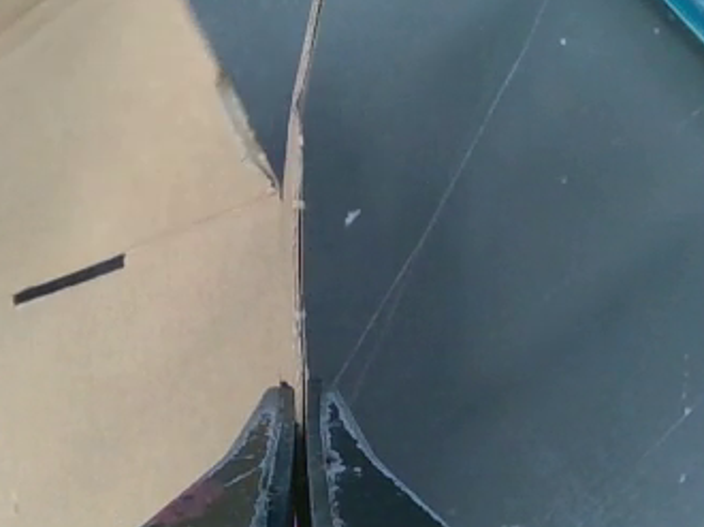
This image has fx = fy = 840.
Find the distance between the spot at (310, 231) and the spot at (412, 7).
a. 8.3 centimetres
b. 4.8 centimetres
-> a.
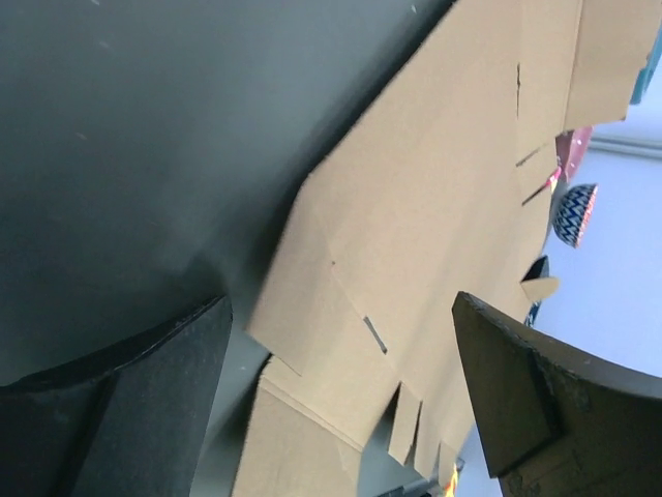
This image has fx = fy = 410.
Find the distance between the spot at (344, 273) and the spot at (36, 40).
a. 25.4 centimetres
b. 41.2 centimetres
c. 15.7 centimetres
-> c.
